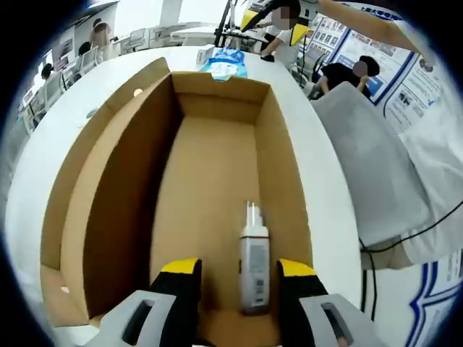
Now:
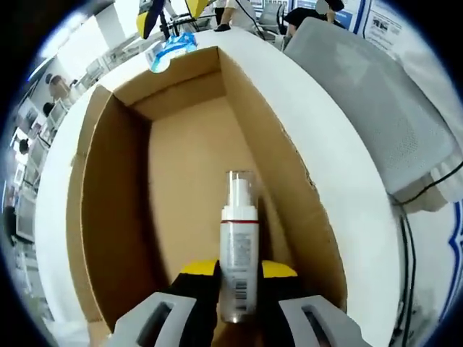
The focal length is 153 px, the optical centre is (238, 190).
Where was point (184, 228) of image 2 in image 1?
[188, 219]
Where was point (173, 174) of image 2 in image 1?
[192, 171]
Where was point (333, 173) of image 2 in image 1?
[317, 217]
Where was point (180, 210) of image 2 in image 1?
[190, 203]
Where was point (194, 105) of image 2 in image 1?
[226, 121]
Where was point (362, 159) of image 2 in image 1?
[343, 214]
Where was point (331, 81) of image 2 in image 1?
[340, 144]
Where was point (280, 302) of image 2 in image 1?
on the gripper
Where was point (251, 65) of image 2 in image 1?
[281, 106]
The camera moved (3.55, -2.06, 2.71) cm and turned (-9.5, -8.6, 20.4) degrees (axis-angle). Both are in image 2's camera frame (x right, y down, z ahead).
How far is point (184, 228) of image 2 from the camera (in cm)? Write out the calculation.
Same point in image 1: (188, 219)
Lens distortion: too large to triangulate
Depth ≈ 15.1 cm
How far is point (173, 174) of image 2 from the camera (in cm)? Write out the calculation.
Same point in image 1: (192, 171)
Lens distortion: too large to triangulate
Depth ≈ 17.1 cm
